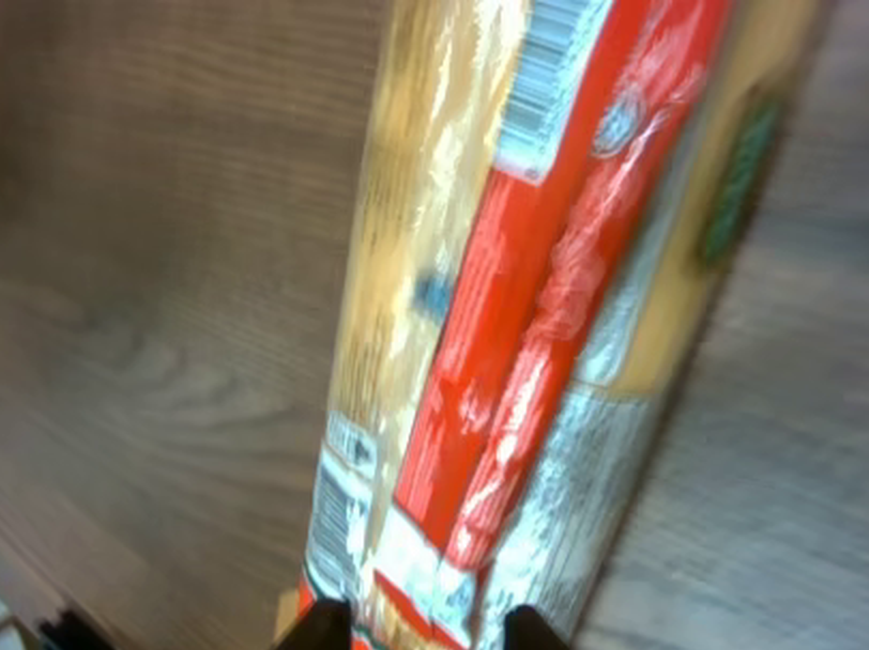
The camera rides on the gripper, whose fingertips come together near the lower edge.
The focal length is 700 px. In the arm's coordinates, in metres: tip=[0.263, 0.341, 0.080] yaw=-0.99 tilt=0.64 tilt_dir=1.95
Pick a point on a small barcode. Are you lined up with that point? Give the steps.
Small barcode: at (557, 71)
Spot straight below the gripper: (610, 473)
Offset right in the image ≈ -0.007 m
Offset up in the image ≈ 0.076 m
Image right, in the arm's axes = (cos(yaw), sin(yaw)) = (cos(-0.99), sin(-0.99)) = (0.549, -0.836)
Image up, in the arm's axes = (-sin(yaw), cos(yaw)) = (0.836, 0.549)
Move = offset right · image right + offset up · image up = -0.007 · (0.549, -0.836) + 0.076 · (0.836, 0.549) = (0.060, 0.048) m
Target = tip + move = (0.263, 0.341) + (0.060, 0.048) = (0.323, 0.389) m
Length of the move = √(0.060² + 0.048²) = 0.077 m
Lined up (within 0.02 m)? 0.077 ≥ 0.02, so no
